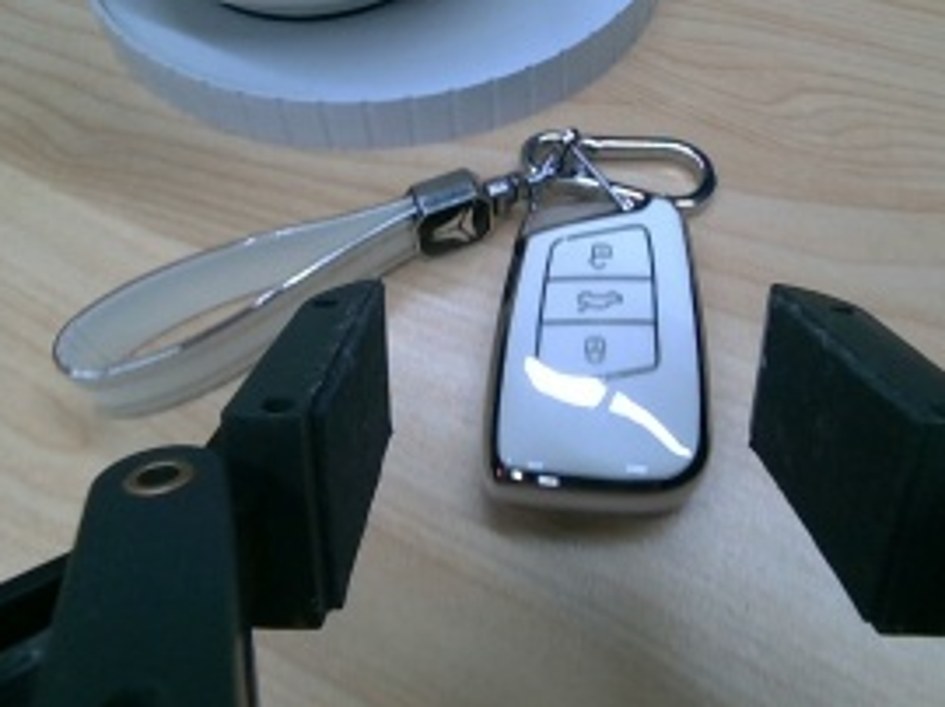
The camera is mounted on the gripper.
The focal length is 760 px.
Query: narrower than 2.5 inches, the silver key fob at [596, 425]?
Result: yes
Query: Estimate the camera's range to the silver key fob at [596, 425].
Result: 132 millimetres
